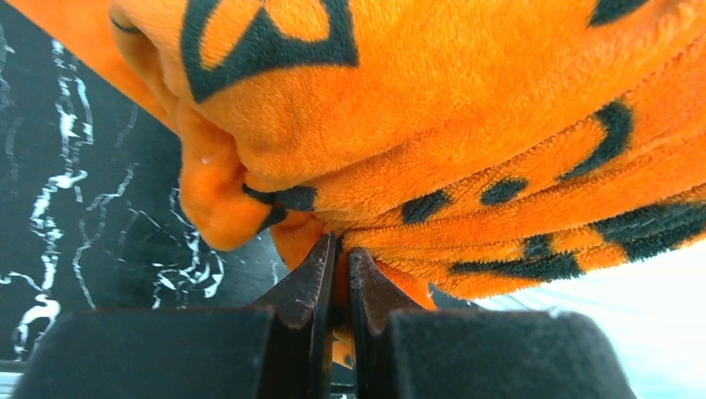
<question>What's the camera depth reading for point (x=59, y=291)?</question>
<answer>26.3 cm</answer>
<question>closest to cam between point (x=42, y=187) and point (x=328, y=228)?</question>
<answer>point (x=328, y=228)</answer>
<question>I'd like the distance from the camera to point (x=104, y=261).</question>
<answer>26.6 cm</answer>
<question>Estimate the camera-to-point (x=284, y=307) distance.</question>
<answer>8.0 cm</answer>
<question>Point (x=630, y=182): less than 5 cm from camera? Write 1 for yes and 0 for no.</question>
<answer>0</answer>
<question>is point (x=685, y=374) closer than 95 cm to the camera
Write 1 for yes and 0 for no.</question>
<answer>1</answer>
